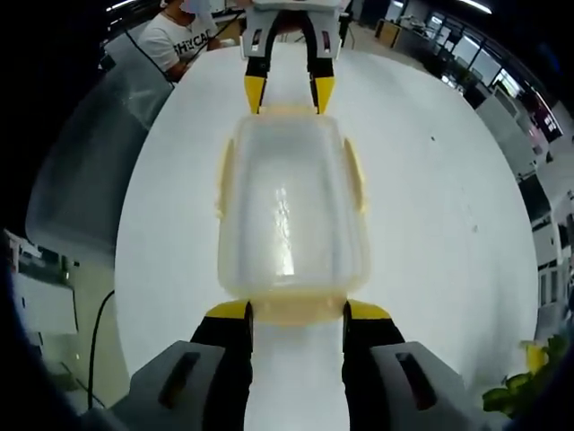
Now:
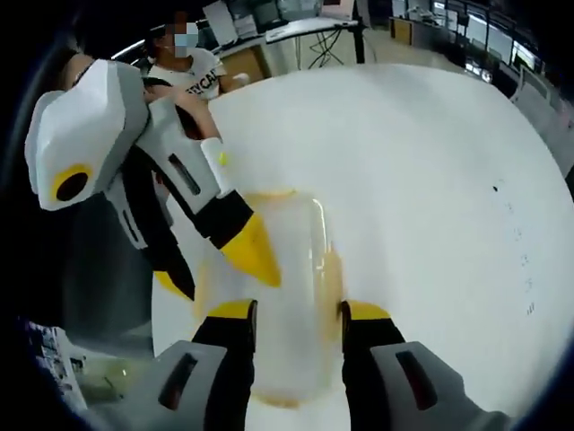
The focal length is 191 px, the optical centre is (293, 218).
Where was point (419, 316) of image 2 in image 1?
[376, 191]
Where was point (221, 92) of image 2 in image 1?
[208, 50]
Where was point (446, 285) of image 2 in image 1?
[394, 177]
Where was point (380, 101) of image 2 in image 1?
[349, 72]
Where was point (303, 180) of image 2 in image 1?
[285, 102]
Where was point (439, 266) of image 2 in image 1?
[386, 164]
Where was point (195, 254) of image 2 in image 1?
[186, 145]
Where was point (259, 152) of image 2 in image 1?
hidden
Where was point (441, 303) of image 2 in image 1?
[393, 187]
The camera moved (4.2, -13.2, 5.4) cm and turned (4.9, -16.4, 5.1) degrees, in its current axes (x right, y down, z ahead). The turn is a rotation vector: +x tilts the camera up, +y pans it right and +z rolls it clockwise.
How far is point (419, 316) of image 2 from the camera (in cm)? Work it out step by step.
Match in image 1: (376, 191)
Lens distortion: too large to triangulate
Estimated depth: about 14.7 cm
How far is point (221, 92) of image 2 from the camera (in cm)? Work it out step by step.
Match in image 1: (208, 50)
Lens distortion: too large to triangulate
Estimated depth: about 66.5 cm
